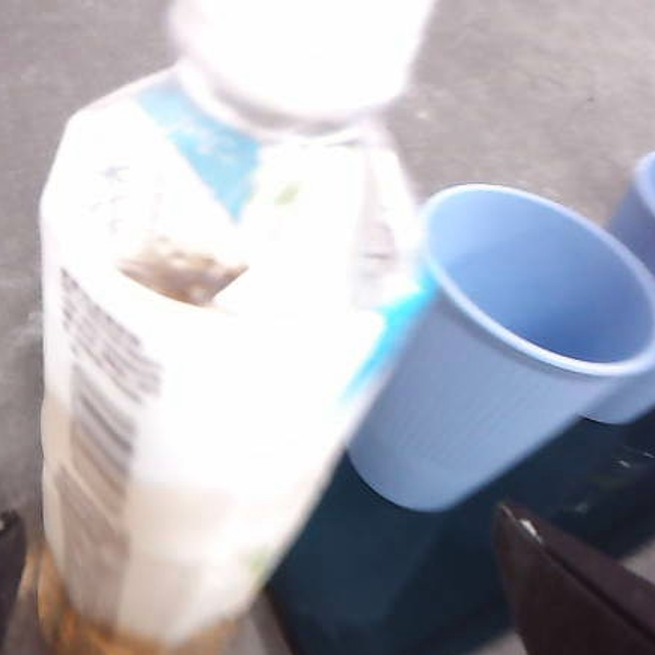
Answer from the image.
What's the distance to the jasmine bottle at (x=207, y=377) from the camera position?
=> 96mm
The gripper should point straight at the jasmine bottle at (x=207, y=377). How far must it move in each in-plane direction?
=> 9mm left / 35mm up
